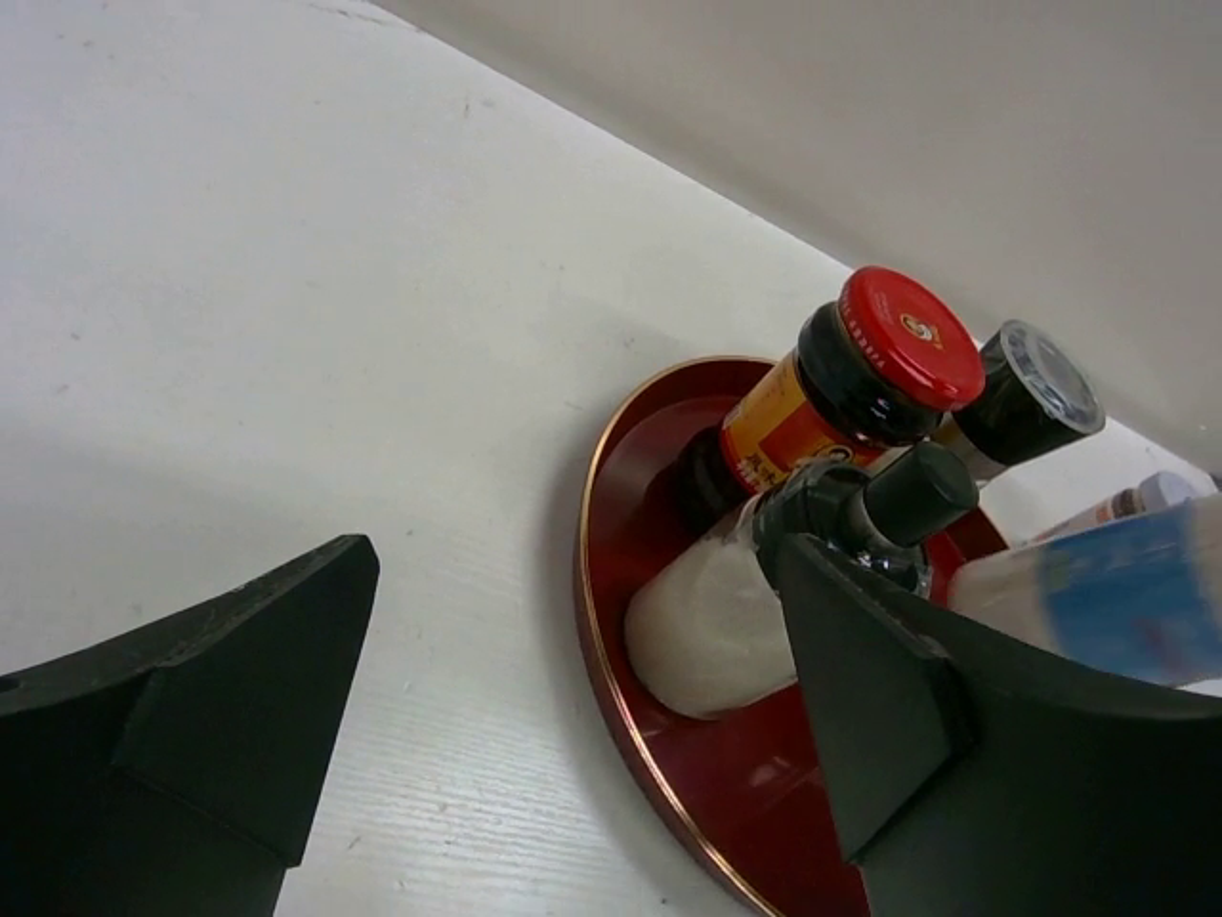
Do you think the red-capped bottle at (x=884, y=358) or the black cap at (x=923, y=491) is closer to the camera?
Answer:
black cap
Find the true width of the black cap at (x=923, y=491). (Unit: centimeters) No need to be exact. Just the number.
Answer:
3
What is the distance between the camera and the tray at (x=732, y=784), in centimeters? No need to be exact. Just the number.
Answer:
30
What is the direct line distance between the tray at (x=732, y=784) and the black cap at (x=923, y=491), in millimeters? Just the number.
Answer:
150
